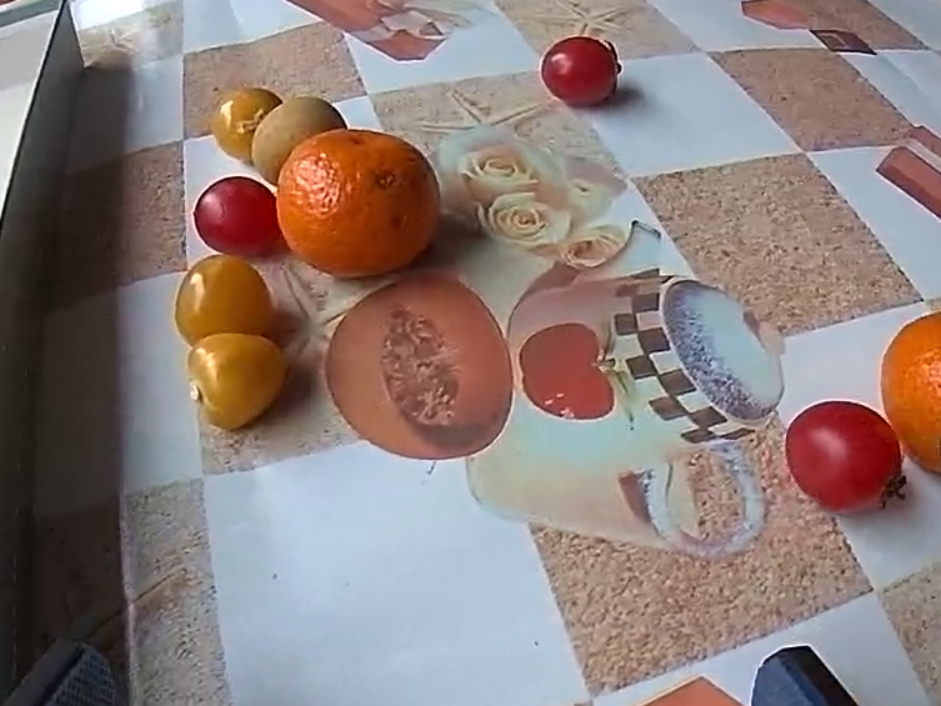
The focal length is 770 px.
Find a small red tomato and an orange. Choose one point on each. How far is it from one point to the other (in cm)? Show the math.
Small red tomato: pixel (841, 450), depth ≈ 13.3 cm
Orange: pixel (355, 196), depth ≈ 16.4 cm
Difference in the image plane ≈ 11.0 cm
Depth difference = 16.4 − 13.3 = 3.1 cm
Distance = √(difference in the image plane² + depth difference²) = √(11.0² + 3.1²) = 11.4 cm
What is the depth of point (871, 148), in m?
0.215
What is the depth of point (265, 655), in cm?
13.6
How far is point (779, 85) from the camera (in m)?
0.236
